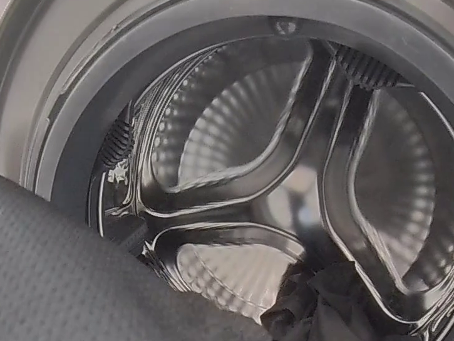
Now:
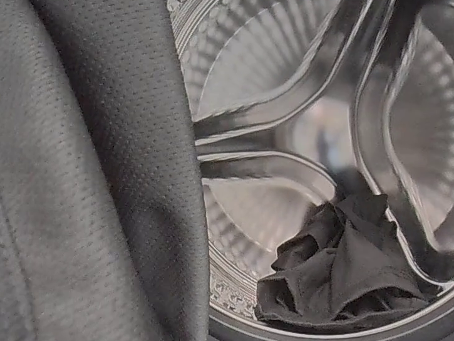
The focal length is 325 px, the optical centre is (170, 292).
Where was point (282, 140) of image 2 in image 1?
[258, 207]
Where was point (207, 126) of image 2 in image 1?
[190, 196]
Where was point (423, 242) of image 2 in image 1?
[392, 287]
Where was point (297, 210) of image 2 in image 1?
[274, 264]
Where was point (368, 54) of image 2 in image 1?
[333, 125]
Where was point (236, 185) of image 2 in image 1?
[219, 250]
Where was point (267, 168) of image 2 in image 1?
[246, 236]
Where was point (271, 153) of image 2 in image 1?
[248, 223]
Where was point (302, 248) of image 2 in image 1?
[281, 317]
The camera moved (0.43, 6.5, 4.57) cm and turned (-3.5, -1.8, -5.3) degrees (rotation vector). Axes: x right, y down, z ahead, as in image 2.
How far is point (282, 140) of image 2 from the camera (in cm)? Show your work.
In image 1: (258, 207)
Lens distortion: too large to triangulate
Depth ≈ 37.5 cm
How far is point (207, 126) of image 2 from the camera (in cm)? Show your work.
In image 1: (190, 196)
Lens distortion: too large to triangulate
Depth ≈ 43.4 cm
